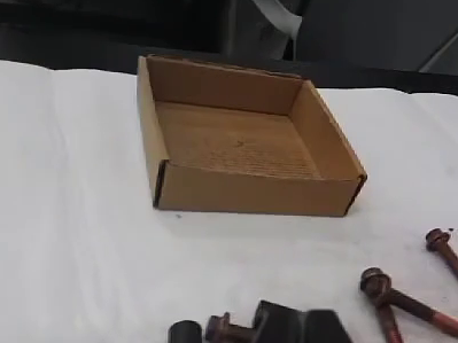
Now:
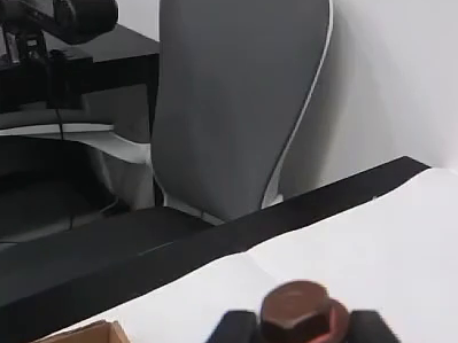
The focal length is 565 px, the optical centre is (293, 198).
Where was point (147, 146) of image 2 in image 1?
[298, 17]
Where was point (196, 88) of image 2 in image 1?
out of view
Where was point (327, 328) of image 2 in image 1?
moved
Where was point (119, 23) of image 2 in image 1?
out of view
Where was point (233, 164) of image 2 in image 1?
[388, 47]
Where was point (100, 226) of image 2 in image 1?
hidden
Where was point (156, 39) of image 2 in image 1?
out of view
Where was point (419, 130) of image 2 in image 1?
out of view
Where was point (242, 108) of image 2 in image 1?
out of view
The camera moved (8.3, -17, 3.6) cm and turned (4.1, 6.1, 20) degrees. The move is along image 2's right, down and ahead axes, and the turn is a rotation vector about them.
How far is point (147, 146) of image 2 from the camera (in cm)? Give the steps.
In image 1: (298, 17)
Lens distortion: small
Corrected for the turn = (298, 17) rotated by (-4.1, -6.1, -20) degrees = (184, 78)
Parallax in y = 78 - 146 = -68 px
Pixels from centre = 78 - 198 = -120 px
Depth = (focal length * move down - pixels from centre * move ahead) / parallax = (565 * (-17) - (-120) * 3.6) / (-68) = (-9605 - (-432)) / (-68) = -9173 / (-68) = 134.9 cm
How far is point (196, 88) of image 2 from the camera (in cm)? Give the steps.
In image 1: out of view, so can't triangulate
Estimated depth ~ 114.3 cm
